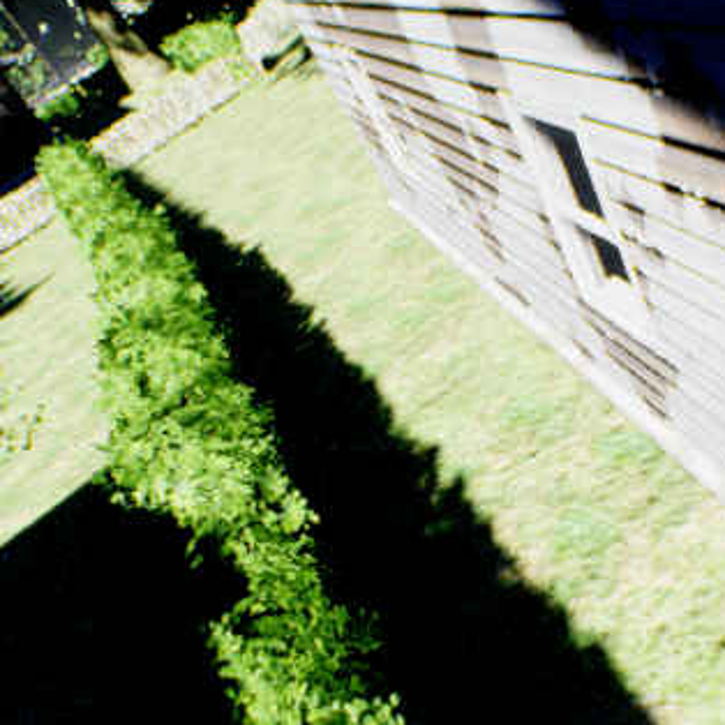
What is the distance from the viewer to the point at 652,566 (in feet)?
14.9

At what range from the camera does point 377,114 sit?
898 cm

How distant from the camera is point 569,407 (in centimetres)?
622

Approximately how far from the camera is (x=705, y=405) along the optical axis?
4204 millimetres

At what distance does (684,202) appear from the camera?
3148 millimetres

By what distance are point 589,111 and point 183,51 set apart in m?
33.5

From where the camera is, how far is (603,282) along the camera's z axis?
17.4ft

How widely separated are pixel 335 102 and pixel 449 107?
50.0 feet

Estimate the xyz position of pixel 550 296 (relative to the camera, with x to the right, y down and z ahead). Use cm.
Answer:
(163, -54, 623)

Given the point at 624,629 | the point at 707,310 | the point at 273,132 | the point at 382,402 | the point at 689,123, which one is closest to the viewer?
the point at 689,123

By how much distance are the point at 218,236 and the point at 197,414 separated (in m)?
10.7

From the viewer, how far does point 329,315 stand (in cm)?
1032

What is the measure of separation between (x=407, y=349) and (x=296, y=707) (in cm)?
570

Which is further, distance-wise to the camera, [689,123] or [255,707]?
[255,707]

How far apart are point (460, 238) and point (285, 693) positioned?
252 inches

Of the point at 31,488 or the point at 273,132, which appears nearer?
the point at 31,488

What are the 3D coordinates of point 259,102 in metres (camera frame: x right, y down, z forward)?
(-3.13, -8.33, 26.21)

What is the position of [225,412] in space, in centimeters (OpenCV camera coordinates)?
(-95, 39, 548)

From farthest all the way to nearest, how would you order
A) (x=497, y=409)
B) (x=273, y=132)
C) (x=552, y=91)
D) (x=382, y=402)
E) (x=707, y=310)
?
(x=273, y=132) → (x=382, y=402) → (x=497, y=409) → (x=552, y=91) → (x=707, y=310)

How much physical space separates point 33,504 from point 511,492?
736cm

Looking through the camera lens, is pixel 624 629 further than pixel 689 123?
Yes

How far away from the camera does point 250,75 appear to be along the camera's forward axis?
95.1ft

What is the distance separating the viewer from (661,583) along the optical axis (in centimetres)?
441
